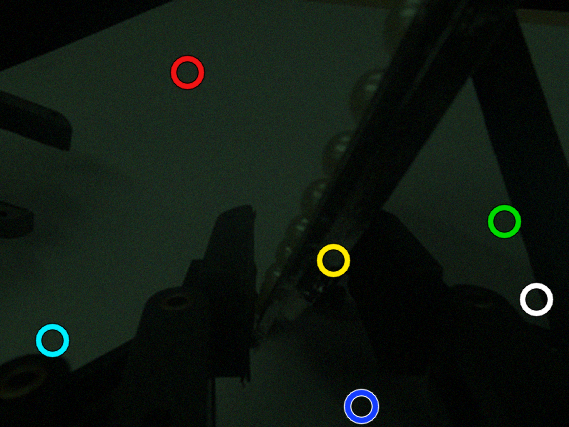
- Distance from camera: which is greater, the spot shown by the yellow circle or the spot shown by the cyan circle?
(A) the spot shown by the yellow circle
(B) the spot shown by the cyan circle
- (B)
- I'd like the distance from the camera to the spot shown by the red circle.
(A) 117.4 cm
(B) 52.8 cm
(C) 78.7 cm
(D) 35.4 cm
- (D)
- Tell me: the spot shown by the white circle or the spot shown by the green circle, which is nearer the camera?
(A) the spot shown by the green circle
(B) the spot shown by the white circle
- (B)
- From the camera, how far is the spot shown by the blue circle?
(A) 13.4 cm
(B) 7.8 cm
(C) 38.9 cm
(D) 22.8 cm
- (A)
